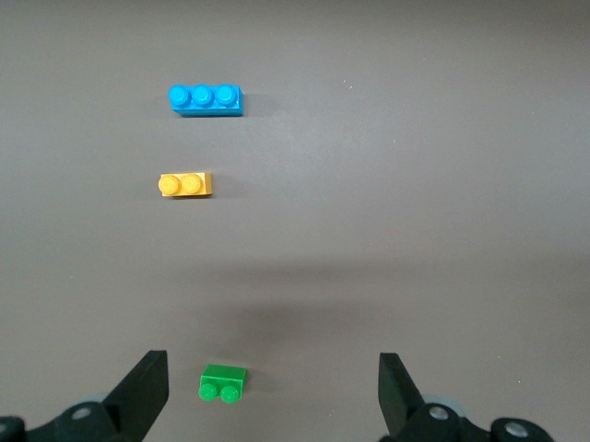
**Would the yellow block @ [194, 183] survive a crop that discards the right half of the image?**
yes

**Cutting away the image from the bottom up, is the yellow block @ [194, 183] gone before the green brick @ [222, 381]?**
no

